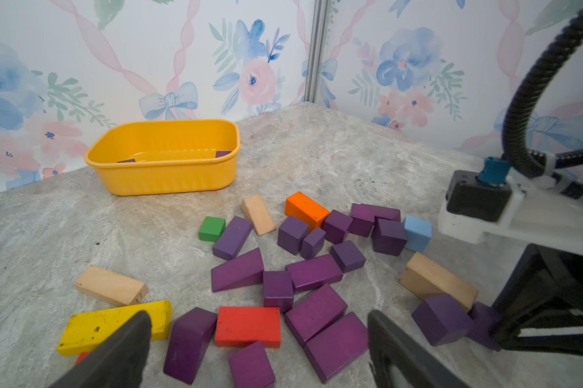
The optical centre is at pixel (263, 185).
Position of the purple bar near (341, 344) w.r.t. the fingertips, camera axes x right, y down, z forward, in m.
(0.072, 0.077, 0.104)
